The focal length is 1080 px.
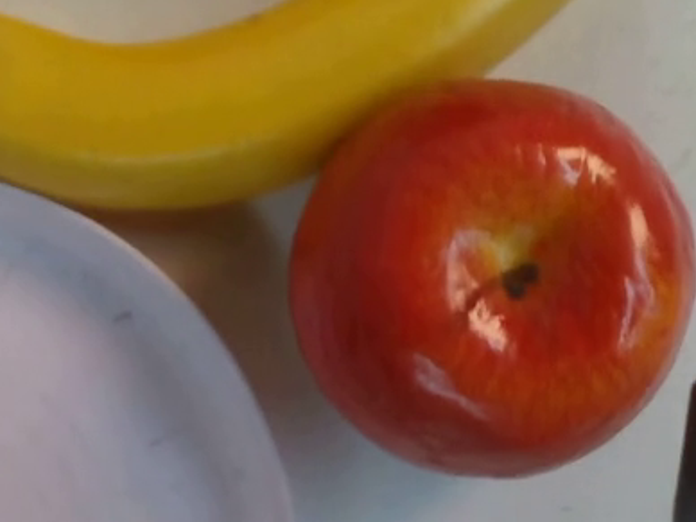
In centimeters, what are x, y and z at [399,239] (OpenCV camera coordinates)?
(0.9, -0.4, 19.1)

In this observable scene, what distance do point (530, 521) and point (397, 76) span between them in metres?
0.107

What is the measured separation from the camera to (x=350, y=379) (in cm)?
20.2

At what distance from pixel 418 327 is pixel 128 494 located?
0.330 feet

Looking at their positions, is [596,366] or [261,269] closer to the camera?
[596,366]

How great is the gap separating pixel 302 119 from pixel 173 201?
34 mm

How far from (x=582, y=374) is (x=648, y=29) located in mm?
108

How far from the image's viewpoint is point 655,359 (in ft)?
0.634

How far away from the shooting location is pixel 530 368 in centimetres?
18.8

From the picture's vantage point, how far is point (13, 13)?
26.7 centimetres

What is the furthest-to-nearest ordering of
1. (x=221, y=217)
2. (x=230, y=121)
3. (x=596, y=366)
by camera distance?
(x=221, y=217) > (x=230, y=121) > (x=596, y=366)

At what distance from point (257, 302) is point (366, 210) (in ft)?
0.230

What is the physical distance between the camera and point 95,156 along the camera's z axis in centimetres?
23.0

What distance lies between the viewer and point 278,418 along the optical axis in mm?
257

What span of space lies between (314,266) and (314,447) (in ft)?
0.217

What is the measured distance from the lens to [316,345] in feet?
0.681

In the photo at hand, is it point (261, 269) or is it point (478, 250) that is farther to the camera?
point (261, 269)

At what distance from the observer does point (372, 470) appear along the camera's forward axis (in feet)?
0.837

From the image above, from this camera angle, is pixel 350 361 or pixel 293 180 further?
pixel 293 180

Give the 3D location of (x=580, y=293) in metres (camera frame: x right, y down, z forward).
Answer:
(0.041, 0.006, 0.189)

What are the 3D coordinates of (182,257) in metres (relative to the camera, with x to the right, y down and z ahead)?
(-0.040, -0.001, 0.261)

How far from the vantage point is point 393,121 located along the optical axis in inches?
8.13

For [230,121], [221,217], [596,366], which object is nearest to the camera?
[596,366]
